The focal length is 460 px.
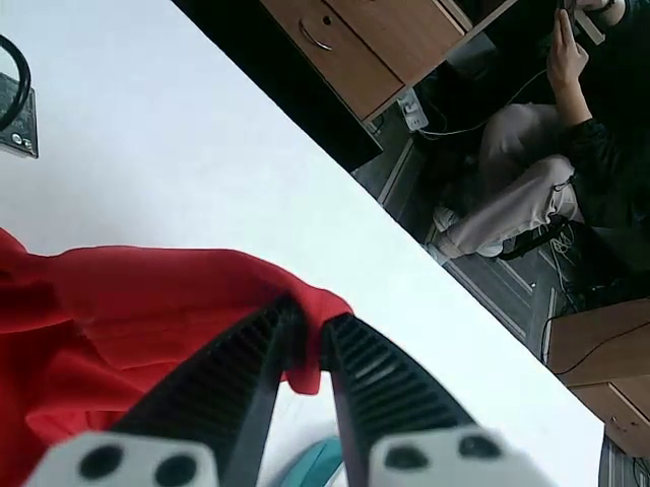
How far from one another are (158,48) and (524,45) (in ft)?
5.247

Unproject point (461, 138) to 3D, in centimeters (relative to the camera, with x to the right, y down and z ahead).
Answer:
(47.9, -39.6, 172.2)

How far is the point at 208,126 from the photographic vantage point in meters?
0.374

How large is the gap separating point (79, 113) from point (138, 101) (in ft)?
0.144

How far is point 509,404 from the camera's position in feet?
1.520

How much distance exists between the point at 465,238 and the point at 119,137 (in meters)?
1.210

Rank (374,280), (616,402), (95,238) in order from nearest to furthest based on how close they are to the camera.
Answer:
(95,238) → (374,280) → (616,402)

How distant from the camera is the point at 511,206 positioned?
1256 mm

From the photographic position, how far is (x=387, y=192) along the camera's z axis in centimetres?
158.9

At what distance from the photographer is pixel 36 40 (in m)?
0.314

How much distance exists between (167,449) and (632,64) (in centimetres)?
150.7

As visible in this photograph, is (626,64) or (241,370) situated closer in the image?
(241,370)

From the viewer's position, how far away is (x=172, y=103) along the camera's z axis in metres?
0.362

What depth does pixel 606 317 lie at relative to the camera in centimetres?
179.9

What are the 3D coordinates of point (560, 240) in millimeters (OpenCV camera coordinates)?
(1067, -14, 2170)

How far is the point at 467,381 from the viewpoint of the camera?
44.1 cm

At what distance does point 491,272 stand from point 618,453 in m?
0.972

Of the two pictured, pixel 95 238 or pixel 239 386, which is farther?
pixel 95 238

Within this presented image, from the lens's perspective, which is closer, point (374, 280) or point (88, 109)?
point (88, 109)

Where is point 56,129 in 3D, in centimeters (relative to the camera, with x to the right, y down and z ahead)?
(-18.3, -7.6, 30.3)

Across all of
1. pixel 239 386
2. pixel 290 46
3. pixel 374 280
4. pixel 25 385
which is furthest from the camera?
pixel 290 46

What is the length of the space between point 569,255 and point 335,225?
209.3cm

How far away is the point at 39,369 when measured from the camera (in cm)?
21.4
